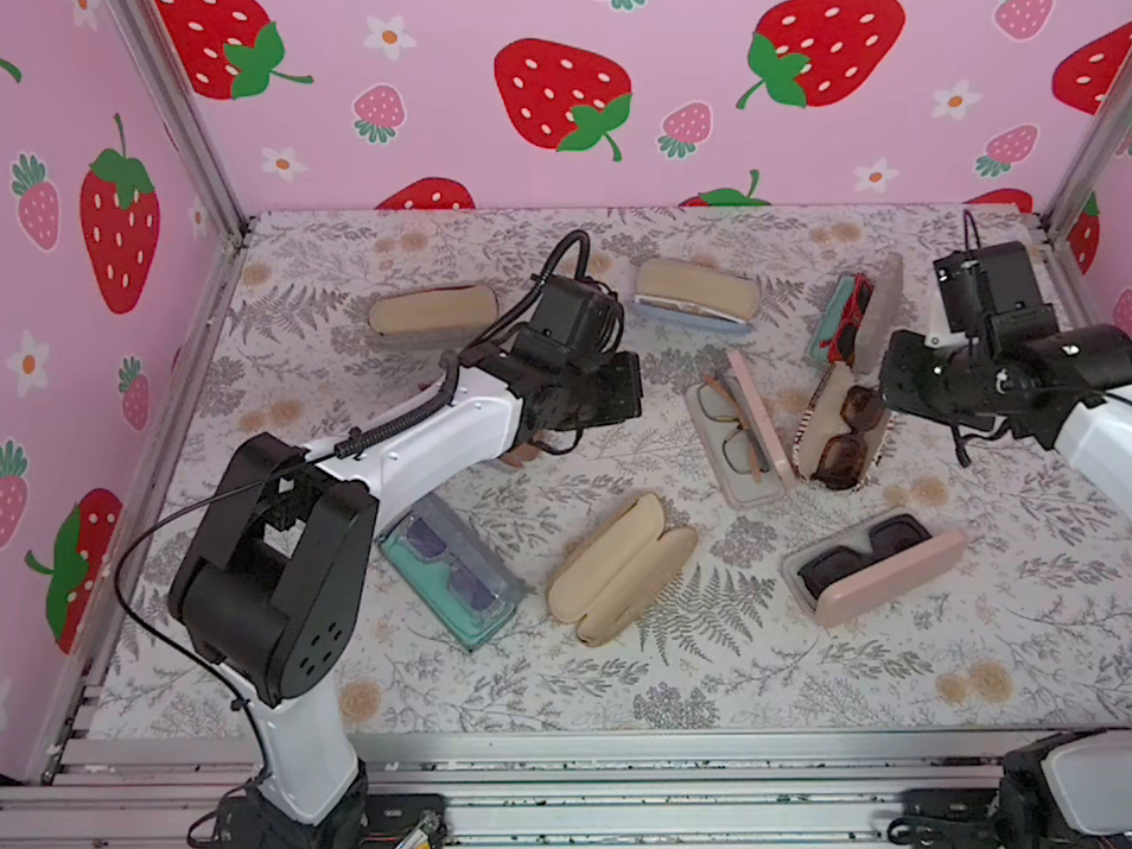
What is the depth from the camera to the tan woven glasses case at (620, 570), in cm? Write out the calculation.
Real span ≈ 9.4 cm
Opposite edges: (587, 536), (653, 603)
Span in pixels = √((653 - 587)² + (603 - 536)²) = 94 px
Focal length ≈ 870 px
Distance from the camera = focal length · real span / span in pixels = 870 · 9.4 / 94 = 87.0 cm
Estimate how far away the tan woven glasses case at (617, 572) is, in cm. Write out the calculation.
Real span ≈ 14.4 cm
Opposite edges: (568, 622), (666, 523)
Span in pixels = √((666 - 568)² + (622 - 523)²) = 139 px
Distance from the camera = focal length · real span / span in pixels = 870 · 14.4 / 139 = 90.1 cm
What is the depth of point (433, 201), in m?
1.243
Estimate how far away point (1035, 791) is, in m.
0.665
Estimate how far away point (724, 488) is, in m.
0.966
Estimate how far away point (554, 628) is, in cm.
87.3
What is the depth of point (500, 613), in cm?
86.9
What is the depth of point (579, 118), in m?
1.149
